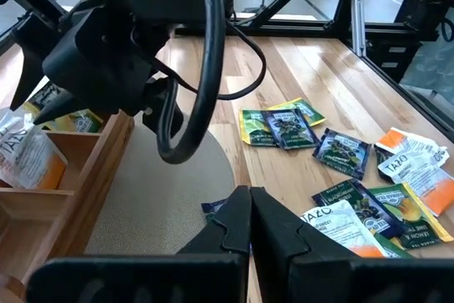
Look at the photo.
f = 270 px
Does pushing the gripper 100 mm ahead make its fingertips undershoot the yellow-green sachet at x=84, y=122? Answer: yes
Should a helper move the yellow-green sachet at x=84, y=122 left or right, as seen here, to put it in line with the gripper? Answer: right
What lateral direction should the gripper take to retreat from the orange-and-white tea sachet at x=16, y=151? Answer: right
